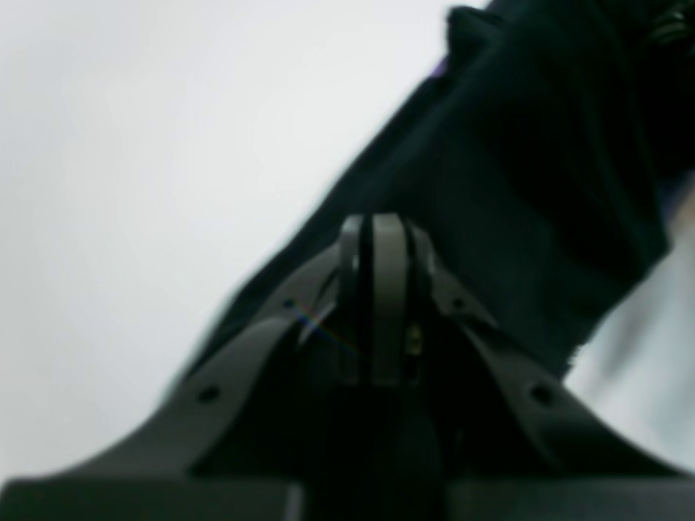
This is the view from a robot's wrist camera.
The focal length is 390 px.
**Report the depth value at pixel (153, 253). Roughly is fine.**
0.19 meters

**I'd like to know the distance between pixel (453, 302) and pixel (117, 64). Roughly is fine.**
0.21 meters

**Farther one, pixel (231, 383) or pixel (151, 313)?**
Pixel (151, 313)

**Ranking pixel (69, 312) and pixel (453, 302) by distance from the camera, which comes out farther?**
Pixel (69, 312)

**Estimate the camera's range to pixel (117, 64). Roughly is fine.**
0.20 meters

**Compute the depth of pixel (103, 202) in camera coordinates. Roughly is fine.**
0.20 meters

